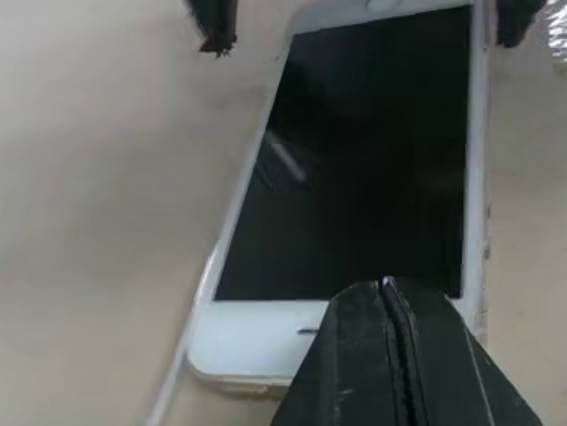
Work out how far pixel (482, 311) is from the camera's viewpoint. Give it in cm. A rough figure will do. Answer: Around 11 cm.
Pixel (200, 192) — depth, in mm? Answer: Around 152 mm.
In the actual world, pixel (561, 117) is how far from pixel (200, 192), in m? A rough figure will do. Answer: Around 0.09 m.
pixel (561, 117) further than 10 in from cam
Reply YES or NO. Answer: NO.
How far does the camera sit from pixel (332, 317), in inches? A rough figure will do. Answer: Around 3 in.
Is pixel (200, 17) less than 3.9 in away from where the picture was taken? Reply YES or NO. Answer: NO.
